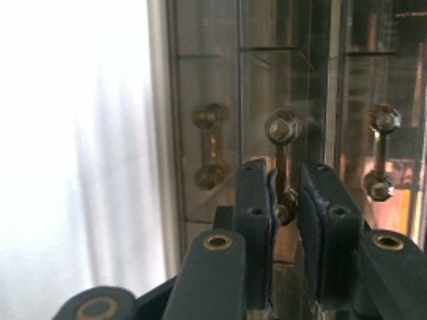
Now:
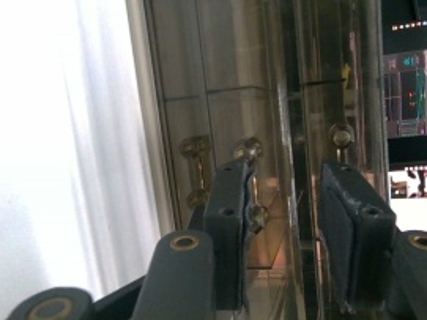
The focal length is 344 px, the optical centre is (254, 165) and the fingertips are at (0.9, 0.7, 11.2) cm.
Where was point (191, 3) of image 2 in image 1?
out of view
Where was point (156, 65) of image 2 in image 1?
[171, 14]
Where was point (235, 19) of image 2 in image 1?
out of view
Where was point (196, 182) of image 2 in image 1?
[207, 156]
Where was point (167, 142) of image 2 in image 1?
[177, 108]
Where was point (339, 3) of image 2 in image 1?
out of view
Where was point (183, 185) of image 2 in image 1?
[191, 158]
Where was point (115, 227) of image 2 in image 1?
[115, 210]
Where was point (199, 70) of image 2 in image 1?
[223, 26]
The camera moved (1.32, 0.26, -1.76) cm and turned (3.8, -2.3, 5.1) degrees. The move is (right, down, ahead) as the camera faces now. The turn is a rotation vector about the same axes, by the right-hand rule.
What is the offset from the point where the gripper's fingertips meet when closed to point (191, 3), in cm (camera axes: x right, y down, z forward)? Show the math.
In image 1: out of view, so can't triangulate
Depth ≈ 14.3 cm
Right of the camera = (x − centre x) × depth ÷ focal length = (191 − 254) × 14.3 ÷ 344 = -2.6 cm
Down from the camera = (y − centre y) × depth ÷ focal length = (3 − 165) × 14.3 ÷ 344 = -6.7 cm
Offset = (right, down, depth) − fingertips = (-2.6, -6.7, 14.3) − (0.9, 0.7, 11.2) = (-3.5, -7.4, 3.1) cm
Is that point where the fingertips would close? no
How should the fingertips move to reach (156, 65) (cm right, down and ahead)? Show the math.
In image 1: (171, 14)
Lens distortion: small
Corrected for the turn = (171, 14) rotated by (-3.8, 2.3, -5.1) degrees = (176, 49)
Disparity in x = 176 − 156 = 20 px
Pixels from centre = 176 − 254 = -78 px
Depth = (focal length × move right − pixels from centre × move ahead) ÷ disparity = (344 × 1.32 − (-78) × (-1.76)) ÷ 20 = (454.08 − 137.28) ÷ 20 = 316.8 ÷ 20 = 15.8 cm
Right of the camera = (x − centre x) × depth ÷ focal length = (156 − 254) × 15.8 ÷ 344 = -4.5 cm
Down from the camera = (y − centre y) × depth ÷ focal length = (65 − 165) × 15.8 ÷ 344 = -4.6 cm
Offset = (right, down, depth) − fingertips = (-4.5, -4.6, 15.8) − (0.9, 0.7, 11.2) = (-5.4, -5.3, 4.6) cm
Is that point where the fingertips would close? no
